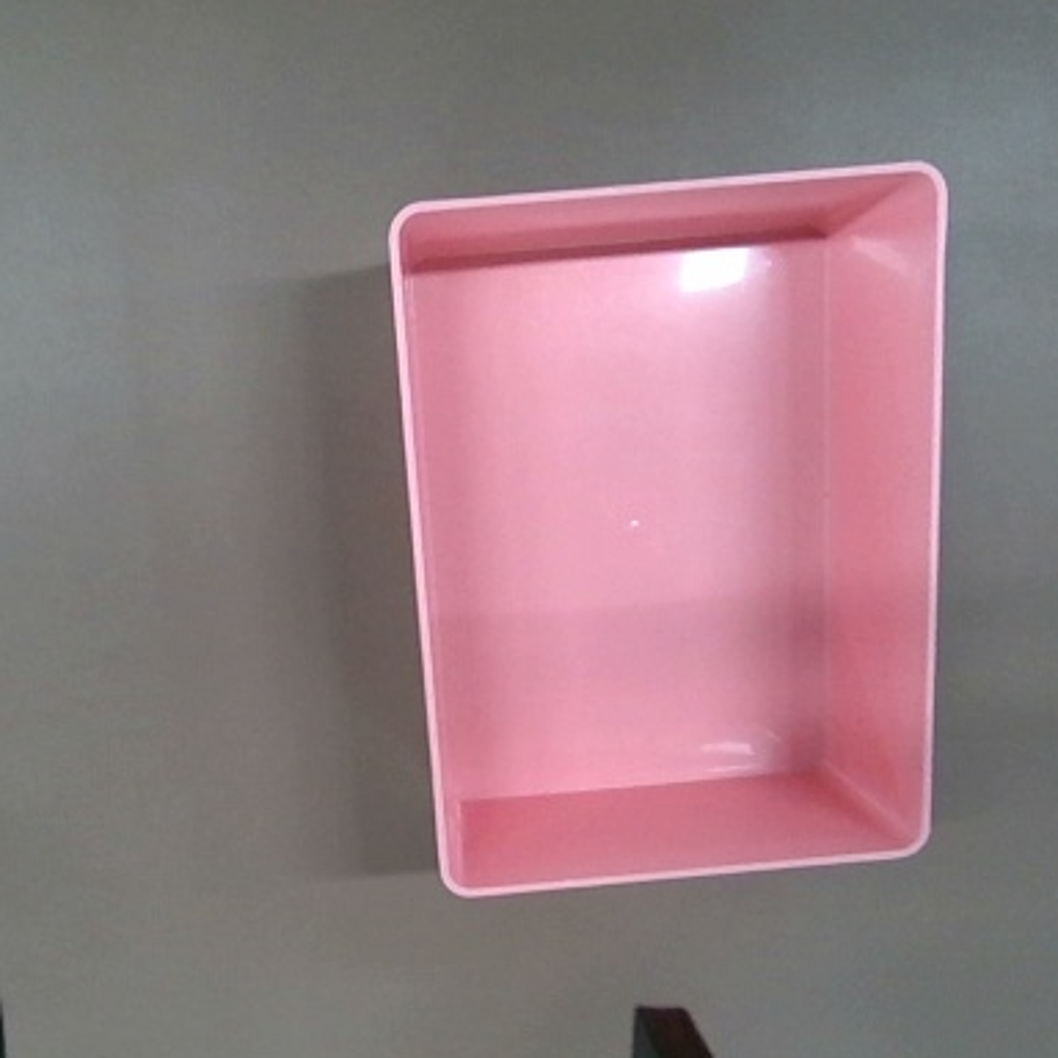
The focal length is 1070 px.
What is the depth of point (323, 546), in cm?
58.3
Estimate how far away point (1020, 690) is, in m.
0.61
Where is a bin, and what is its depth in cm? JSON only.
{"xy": [668, 524], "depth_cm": 58.4}
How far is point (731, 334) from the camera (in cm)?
56.2
